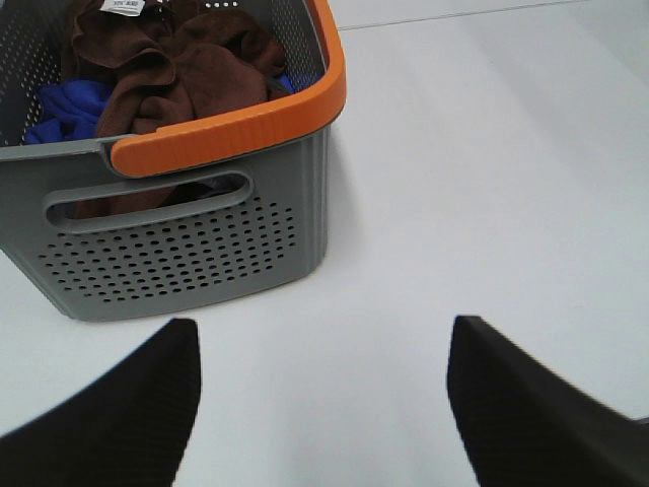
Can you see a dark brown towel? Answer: Yes.
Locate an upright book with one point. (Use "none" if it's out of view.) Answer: none
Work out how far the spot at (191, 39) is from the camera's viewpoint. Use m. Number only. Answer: 0.537
